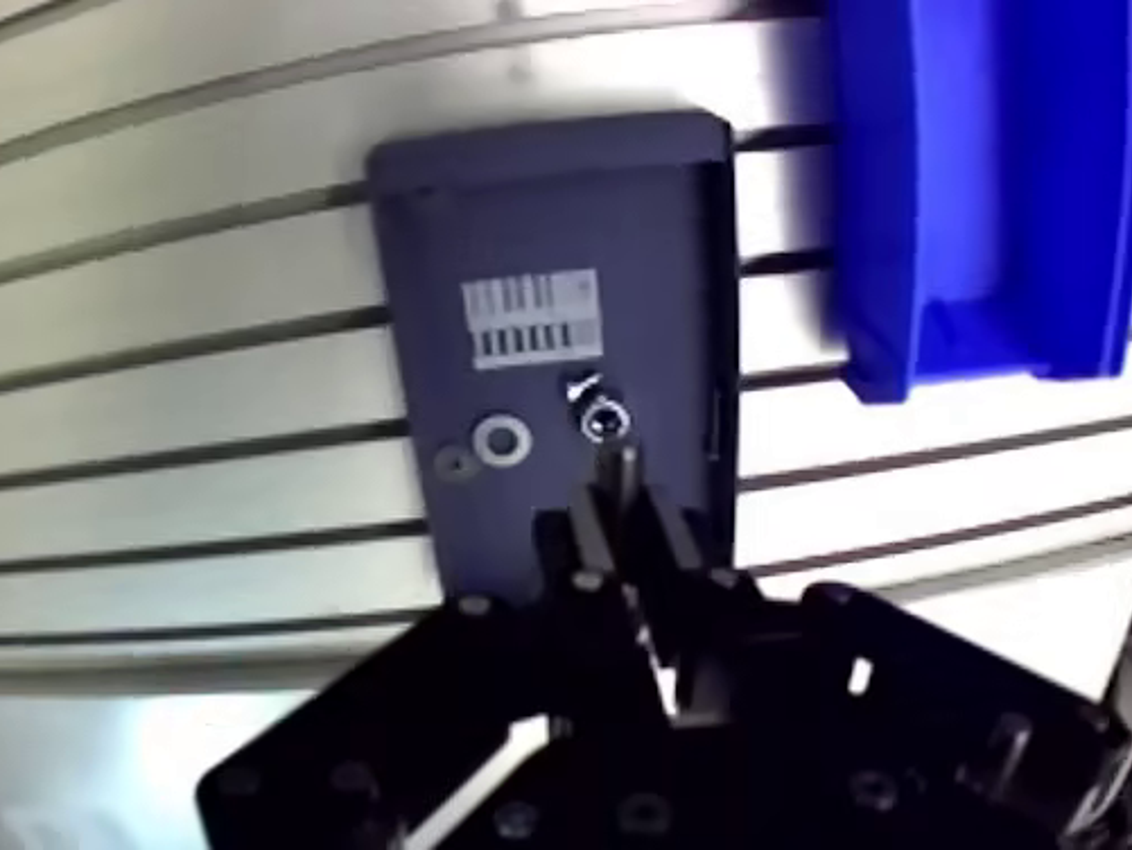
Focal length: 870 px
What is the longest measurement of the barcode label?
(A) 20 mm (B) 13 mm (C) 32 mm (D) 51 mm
(D) 51 mm
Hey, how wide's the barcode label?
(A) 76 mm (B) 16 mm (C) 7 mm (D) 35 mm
(D) 35 mm
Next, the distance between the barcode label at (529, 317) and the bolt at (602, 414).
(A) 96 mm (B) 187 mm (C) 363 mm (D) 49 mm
(D) 49 mm
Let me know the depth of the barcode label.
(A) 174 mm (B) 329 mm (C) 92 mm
(B) 329 mm
